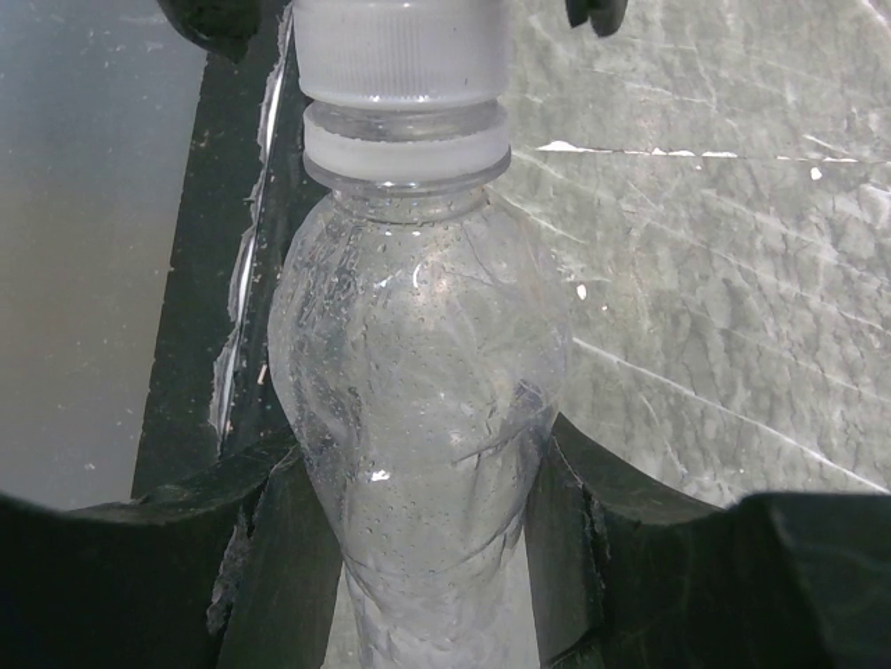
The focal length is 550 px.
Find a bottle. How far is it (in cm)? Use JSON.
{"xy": [419, 321], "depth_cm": 8.2}
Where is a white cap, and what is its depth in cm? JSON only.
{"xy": [369, 55], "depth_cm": 6.8}
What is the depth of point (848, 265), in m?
0.288
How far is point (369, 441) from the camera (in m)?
0.087
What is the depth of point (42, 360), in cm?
34.3
